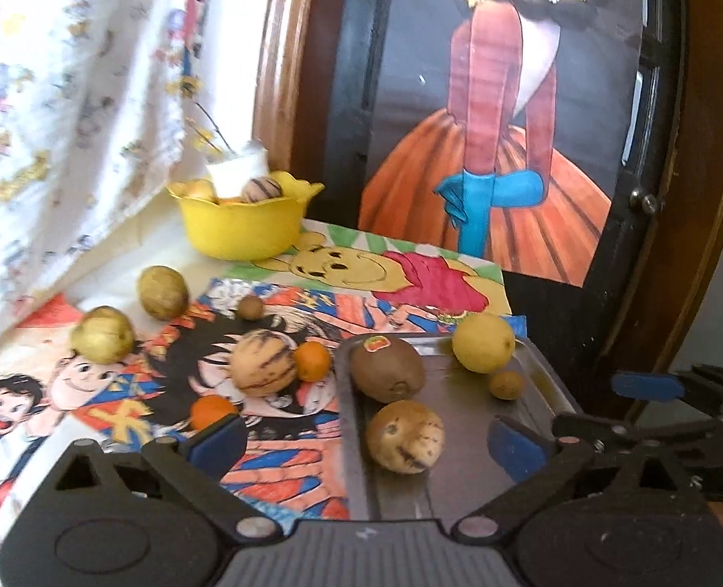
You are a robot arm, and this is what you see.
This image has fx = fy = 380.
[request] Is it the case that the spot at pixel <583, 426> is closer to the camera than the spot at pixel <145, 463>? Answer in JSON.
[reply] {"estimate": false}
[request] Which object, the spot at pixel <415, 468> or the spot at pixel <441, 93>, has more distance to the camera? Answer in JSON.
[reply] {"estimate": "spot at pixel <441, 93>"}
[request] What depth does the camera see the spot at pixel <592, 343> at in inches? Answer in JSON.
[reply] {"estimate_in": 36.2}
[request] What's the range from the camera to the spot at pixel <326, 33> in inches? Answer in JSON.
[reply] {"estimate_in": 24.2}
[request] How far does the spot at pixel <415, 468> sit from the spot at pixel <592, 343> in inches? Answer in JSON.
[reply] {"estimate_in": 37.1}
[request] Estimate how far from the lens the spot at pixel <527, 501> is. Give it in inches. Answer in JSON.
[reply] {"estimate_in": 2.5}
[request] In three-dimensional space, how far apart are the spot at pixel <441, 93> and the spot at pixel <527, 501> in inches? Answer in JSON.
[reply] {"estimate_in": 32.2}
